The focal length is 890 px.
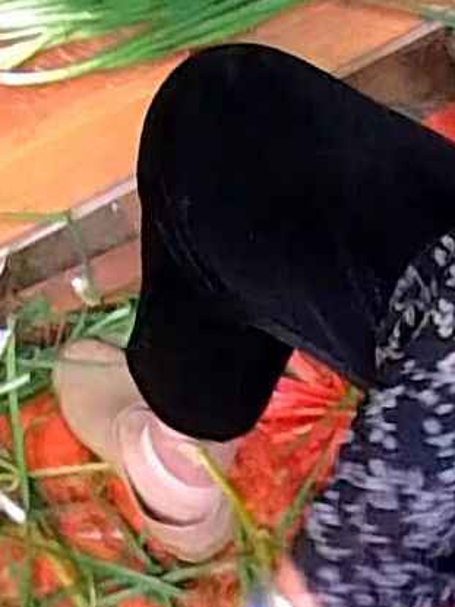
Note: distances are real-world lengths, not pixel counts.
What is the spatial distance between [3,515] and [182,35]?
413 mm

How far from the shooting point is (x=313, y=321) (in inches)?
18.56

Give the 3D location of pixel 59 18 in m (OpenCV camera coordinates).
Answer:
(-0.121, -0.204, 0.624)

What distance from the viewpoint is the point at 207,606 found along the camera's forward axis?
2.455ft

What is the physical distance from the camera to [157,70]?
62.8 cm

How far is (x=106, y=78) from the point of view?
24.59 inches

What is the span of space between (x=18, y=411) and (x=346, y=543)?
0.48 metres

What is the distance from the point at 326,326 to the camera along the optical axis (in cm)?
46.9

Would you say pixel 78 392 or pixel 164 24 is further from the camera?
pixel 78 392

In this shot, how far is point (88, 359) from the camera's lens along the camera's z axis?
795 mm

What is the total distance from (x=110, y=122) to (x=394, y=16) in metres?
0.23

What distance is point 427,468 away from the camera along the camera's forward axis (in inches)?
14.48

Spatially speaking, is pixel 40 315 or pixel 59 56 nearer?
pixel 59 56

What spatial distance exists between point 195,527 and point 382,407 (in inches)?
14.66

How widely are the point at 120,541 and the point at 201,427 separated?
0.634ft

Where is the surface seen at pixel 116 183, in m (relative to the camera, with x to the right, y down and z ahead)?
(-0.074, -0.080, 0.594)

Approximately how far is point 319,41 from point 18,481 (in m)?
0.43

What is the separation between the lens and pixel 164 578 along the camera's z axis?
753mm

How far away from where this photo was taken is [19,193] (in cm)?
59.3

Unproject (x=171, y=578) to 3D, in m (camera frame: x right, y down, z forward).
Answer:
(-0.043, 0.214, 0.754)
